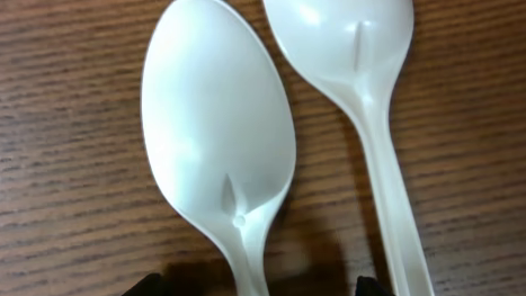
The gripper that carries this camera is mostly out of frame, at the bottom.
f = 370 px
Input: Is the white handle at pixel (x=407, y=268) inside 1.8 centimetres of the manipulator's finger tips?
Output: no
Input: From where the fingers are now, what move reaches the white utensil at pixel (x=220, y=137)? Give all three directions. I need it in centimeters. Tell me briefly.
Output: Estimate: 1.0 centimetres left, 3.7 centimetres up and 1.5 centimetres forward.
